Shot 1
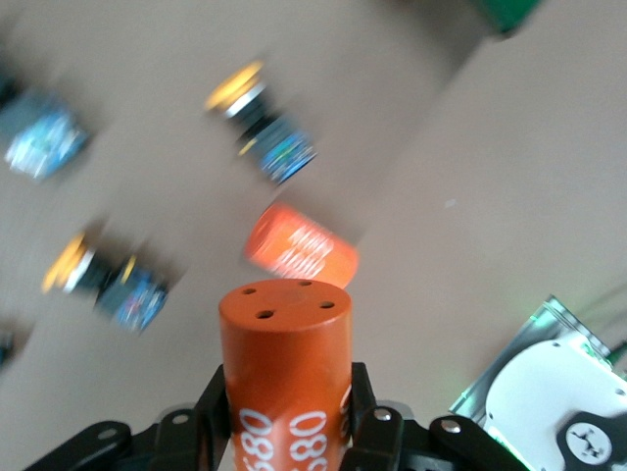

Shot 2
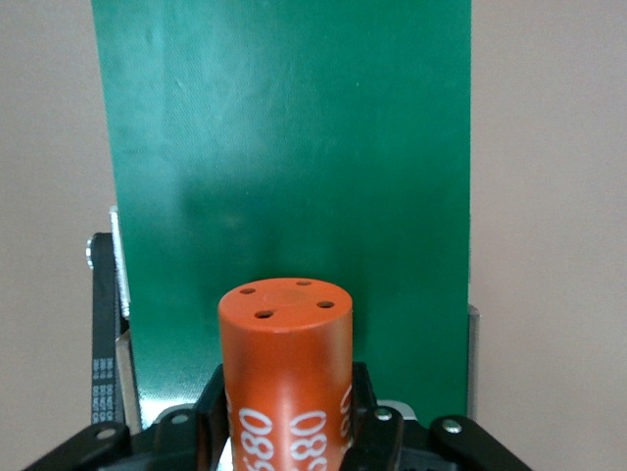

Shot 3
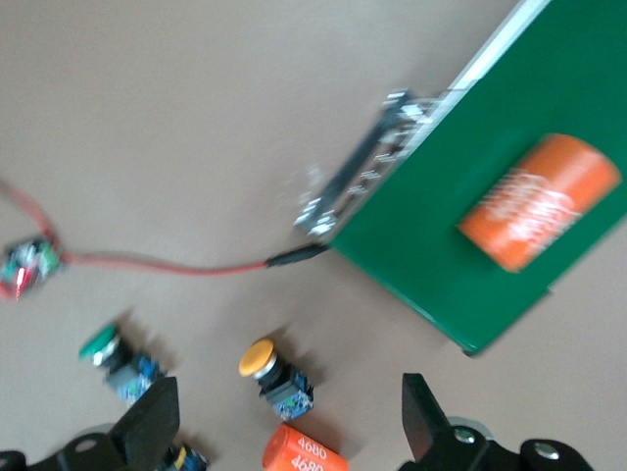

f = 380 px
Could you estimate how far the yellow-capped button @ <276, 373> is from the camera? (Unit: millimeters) Approx. 359 millimeters.
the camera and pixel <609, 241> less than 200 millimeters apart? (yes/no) No.
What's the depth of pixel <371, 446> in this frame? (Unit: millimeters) Approx. 415 millimeters.
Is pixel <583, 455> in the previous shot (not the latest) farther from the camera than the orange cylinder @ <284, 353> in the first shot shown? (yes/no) Yes.
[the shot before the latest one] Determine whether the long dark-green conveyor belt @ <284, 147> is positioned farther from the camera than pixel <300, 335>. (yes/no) Yes.
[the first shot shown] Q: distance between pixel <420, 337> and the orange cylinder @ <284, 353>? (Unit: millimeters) Approx. 341 millimeters.
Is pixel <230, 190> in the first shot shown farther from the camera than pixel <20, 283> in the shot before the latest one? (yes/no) Yes.
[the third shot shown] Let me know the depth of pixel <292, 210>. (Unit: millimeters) Approx. 335 millimeters.
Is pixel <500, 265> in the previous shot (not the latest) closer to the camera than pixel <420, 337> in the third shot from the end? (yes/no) Yes.
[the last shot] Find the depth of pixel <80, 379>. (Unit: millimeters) Approx. 394 millimeters.
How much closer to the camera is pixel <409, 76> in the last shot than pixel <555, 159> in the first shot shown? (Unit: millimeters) 83 millimeters.
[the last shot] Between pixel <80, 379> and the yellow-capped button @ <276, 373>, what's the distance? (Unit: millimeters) Approx. 213 millimeters.
